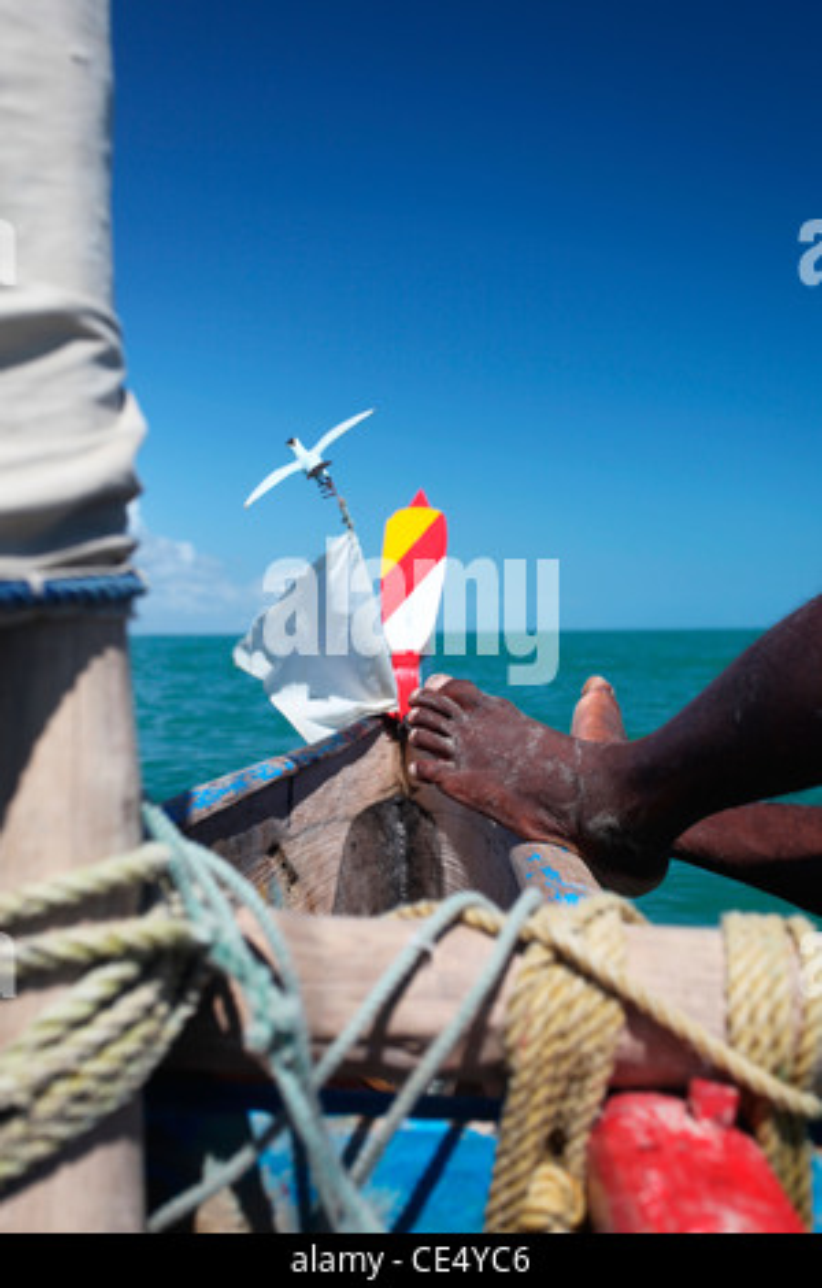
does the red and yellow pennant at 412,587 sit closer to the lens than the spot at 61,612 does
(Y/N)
N
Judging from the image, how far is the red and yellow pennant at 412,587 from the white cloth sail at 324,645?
~180 mm
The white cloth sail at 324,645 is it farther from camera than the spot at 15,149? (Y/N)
Y
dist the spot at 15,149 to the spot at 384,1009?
~293 mm
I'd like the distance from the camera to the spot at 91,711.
~294 mm
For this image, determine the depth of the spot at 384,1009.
~322 mm
